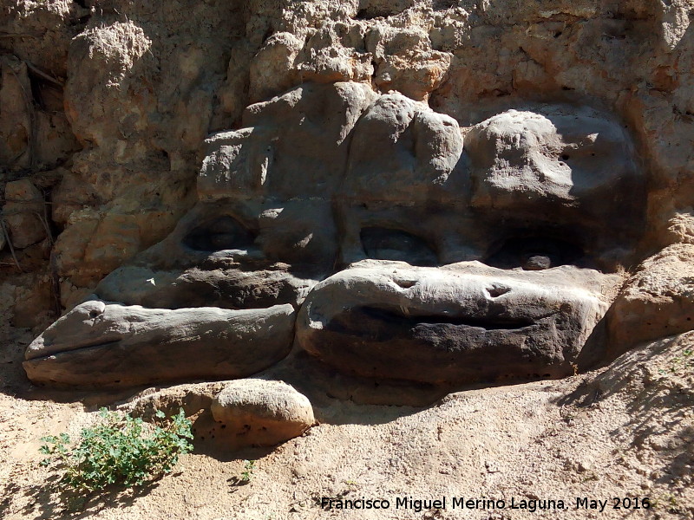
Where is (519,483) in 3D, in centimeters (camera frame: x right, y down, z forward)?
(79, 103, 307)

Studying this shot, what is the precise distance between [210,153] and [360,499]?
9.10ft

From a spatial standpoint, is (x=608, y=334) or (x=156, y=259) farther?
(x=156, y=259)

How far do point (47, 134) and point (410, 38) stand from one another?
3204mm

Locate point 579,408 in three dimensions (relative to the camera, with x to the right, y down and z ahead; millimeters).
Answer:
(1186, 758, 3389)

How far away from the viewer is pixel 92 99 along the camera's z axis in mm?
5387

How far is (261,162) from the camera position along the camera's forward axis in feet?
15.7

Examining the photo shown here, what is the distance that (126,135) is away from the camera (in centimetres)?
538

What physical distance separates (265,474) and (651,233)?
9.24ft

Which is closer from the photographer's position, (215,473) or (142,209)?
(215,473)

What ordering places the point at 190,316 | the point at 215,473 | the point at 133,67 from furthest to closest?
the point at 133,67, the point at 190,316, the point at 215,473

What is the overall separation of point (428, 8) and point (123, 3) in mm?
2546

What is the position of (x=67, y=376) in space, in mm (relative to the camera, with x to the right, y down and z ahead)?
(-1869, 780, 4445)

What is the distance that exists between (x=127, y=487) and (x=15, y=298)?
98.6 inches

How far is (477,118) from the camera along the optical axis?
5.09 metres

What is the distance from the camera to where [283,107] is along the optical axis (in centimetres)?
495

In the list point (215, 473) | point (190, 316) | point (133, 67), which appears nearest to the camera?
point (215, 473)

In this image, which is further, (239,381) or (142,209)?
(142,209)

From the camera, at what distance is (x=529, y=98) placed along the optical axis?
508 cm

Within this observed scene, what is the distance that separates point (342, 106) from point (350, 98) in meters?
0.08

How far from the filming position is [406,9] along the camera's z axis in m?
5.35

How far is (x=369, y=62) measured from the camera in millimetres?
5117

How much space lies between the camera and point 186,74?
549 centimetres
